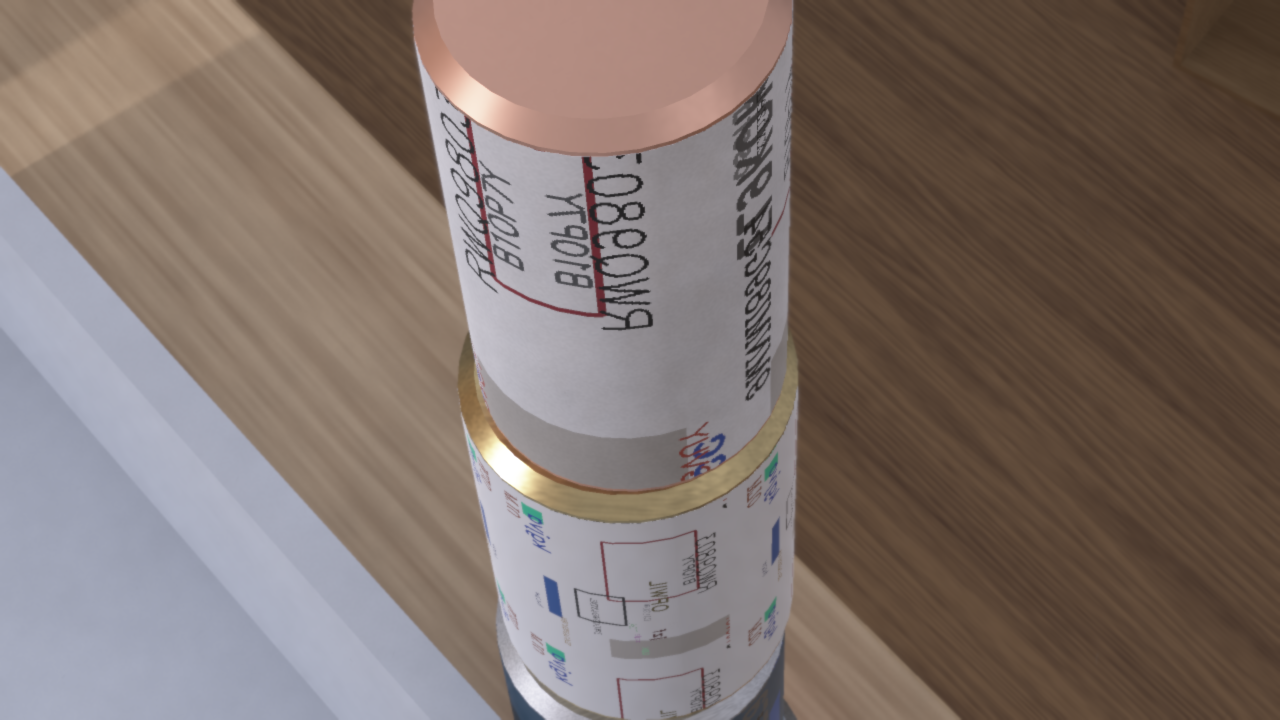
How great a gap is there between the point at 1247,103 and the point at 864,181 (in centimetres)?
33.1

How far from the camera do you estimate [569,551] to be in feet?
1.67

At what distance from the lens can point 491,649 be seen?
0.75 meters

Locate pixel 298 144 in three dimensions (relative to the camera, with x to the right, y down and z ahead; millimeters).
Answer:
(-126, -79, 868)

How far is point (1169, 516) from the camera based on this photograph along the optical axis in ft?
5.80

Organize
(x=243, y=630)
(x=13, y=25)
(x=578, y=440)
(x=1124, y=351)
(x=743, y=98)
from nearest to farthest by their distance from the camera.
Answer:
1. (x=743, y=98)
2. (x=578, y=440)
3. (x=243, y=630)
4. (x=13, y=25)
5. (x=1124, y=351)

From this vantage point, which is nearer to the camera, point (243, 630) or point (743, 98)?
point (743, 98)

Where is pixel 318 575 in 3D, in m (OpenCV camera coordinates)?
(-0.087, 0.058, 0.636)

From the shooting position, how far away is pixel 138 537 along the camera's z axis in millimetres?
778

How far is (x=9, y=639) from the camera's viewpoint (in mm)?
760

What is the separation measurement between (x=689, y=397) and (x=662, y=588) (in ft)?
0.24

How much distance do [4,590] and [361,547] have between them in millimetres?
117

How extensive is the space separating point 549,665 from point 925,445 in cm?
126.6

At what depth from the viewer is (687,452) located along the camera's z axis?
0.48m

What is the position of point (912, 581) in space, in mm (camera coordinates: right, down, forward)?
(202, 165, 1749)

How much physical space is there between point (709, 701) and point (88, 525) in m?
0.29

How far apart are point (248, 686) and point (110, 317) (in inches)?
5.33

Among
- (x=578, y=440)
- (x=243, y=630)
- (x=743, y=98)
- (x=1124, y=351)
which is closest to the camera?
(x=743, y=98)

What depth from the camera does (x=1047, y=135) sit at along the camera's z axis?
196.7 centimetres

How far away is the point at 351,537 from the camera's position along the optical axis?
0.78 m

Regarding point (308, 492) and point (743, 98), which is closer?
point (743, 98)

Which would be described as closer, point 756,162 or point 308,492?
point 756,162

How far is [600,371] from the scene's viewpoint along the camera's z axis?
0.45m
